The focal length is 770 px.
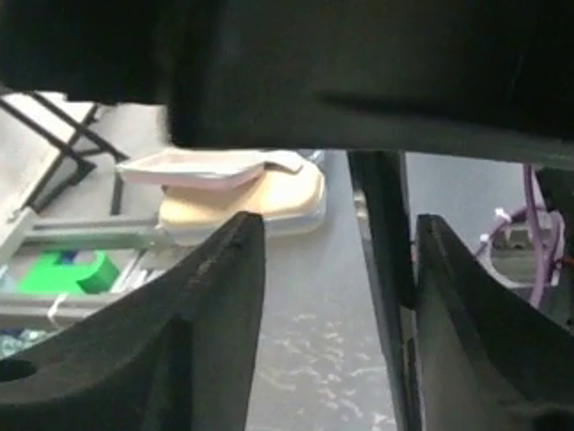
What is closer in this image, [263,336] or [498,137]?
[498,137]

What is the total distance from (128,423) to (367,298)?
0.657m

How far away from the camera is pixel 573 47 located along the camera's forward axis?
10.0 cm

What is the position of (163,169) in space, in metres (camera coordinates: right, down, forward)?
(-0.128, -0.050, 0.828)

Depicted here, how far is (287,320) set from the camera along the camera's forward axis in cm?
74.8

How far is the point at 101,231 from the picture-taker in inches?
38.95

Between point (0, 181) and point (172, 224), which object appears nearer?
point (172, 224)

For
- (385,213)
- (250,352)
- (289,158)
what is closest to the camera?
(385,213)

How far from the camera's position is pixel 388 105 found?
0.072 metres

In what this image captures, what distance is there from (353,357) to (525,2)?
2.000ft

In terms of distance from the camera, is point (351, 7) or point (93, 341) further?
point (93, 341)

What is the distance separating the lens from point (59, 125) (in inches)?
113.55

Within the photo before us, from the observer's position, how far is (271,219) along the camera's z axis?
80.6 centimetres

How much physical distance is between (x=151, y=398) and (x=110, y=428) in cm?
1.1

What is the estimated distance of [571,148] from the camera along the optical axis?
101 mm

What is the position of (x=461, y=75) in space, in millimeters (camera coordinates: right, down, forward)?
(20, -16, 84)

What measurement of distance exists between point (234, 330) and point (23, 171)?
2880mm

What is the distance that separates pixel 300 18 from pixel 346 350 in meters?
0.649

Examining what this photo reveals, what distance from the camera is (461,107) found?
0.085 metres

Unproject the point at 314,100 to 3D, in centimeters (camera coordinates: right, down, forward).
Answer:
(0.2, -0.9, 6.2)

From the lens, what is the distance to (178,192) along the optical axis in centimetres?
84.2

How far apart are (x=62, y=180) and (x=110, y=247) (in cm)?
205.1

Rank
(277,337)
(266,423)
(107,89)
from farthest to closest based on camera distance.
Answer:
1. (277,337)
2. (266,423)
3. (107,89)
